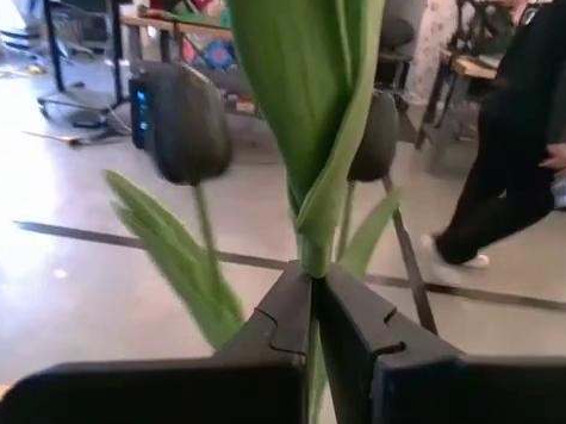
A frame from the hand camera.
Comparing the dark tulip at (186,123) with the spot at pixel (410,73), the object at greater depth is the spot at pixel (410,73).
From the viewpoint of this photo, the spot at pixel (47,147) is 8.8 ft away.
The picture puts the spot at pixel (26,141) at a depth of 8.9 ft.
